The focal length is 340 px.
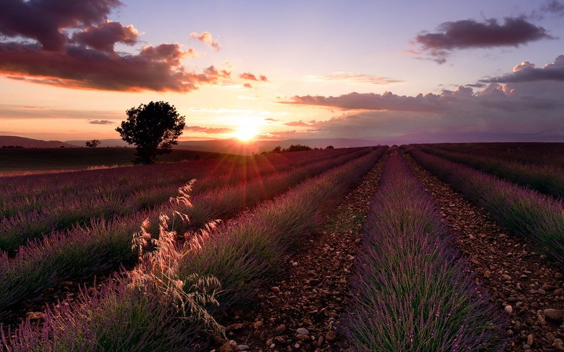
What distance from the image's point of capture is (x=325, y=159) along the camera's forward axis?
27.7 m

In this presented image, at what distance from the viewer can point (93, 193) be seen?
10613 millimetres

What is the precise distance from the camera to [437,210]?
765 cm

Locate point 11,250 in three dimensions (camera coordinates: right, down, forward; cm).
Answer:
(-437, 122, 563)

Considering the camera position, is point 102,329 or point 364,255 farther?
point 364,255

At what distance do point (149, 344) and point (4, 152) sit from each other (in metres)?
65.1

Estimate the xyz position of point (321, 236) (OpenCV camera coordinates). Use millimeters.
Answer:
(808, 1227, 6755)

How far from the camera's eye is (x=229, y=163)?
1001 inches

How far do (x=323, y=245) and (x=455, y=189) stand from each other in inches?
330

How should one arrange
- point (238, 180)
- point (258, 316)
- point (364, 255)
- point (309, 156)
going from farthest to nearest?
point (309, 156) > point (238, 180) > point (364, 255) > point (258, 316)

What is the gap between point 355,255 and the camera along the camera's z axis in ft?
18.0

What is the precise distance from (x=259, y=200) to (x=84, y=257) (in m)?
5.82

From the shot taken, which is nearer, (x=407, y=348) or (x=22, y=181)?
(x=407, y=348)

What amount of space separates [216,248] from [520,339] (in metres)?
3.29

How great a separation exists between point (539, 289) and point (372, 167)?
19.6 meters

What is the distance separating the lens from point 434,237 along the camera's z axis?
15.2 feet

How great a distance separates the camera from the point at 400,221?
5367mm

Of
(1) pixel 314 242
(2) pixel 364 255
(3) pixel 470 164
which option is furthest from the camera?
(3) pixel 470 164

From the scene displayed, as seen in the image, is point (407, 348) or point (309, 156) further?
point (309, 156)

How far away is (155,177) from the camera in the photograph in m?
14.6

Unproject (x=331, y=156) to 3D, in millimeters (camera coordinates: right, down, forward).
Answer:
(5057, -1875, 34114)

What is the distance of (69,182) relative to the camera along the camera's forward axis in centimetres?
1321

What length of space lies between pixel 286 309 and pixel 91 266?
285cm
